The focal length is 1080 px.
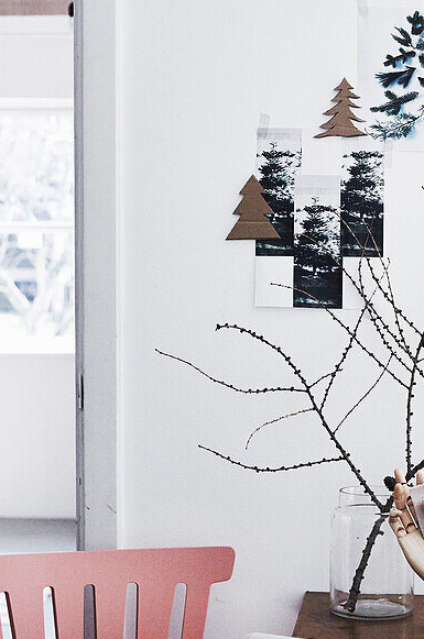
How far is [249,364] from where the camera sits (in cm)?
184

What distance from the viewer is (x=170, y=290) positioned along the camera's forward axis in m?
1.84

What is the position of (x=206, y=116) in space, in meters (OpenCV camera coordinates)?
(-0.01, -0.35, 1.82)

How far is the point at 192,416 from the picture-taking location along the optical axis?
1852 mm

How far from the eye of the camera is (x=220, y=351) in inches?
72.4

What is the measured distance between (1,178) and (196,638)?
4.11 m

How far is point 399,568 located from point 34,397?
3.99 m

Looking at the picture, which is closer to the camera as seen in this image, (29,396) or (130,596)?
(130,596)

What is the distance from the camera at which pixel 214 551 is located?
176cm

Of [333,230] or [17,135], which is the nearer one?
[333,230]

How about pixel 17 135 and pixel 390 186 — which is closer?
pixel 390 186

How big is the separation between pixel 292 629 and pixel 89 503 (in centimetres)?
40

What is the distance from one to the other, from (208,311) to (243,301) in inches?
2.5

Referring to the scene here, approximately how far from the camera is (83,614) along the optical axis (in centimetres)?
174

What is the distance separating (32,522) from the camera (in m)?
5.38

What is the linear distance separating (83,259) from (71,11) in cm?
319

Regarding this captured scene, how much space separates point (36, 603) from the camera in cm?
169

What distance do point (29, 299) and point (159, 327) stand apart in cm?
386

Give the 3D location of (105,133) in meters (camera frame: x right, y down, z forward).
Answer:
(-0.18, -0.31, 1.82)

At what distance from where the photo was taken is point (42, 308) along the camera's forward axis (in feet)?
18.4

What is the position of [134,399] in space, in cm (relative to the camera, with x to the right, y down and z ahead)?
(-13, 14, 186)
